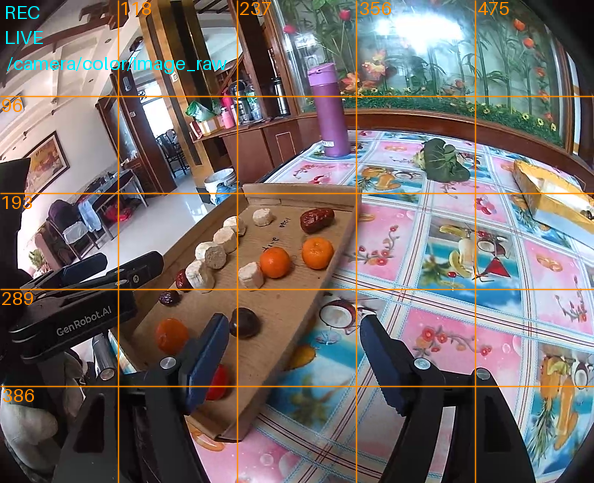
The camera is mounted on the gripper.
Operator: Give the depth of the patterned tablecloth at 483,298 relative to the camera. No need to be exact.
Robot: About 16 cm.
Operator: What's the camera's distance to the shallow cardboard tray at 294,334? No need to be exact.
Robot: It's 15 cm away.
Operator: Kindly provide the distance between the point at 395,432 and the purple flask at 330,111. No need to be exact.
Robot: Around 52 cm.
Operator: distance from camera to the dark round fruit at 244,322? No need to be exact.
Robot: That's 18 cm.
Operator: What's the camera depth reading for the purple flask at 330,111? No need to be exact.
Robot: It's about 41 cm away.
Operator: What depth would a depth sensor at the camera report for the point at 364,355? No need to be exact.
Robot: Somewhere near 16 cm.
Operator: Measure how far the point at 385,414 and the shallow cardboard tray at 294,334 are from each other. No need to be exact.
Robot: 9 cm
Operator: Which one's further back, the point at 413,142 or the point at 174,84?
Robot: The point at 174,84 sits farther back.
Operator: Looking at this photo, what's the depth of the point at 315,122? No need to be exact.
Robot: The point at 315,122 sits about 125 cm away.
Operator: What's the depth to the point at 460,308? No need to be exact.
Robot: Estimated at 16 cm.
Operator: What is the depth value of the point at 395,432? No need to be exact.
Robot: The camera is 11 cm from the point at 395,432.
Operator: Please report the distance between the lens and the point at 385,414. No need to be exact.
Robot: Estimated at 12 cm.
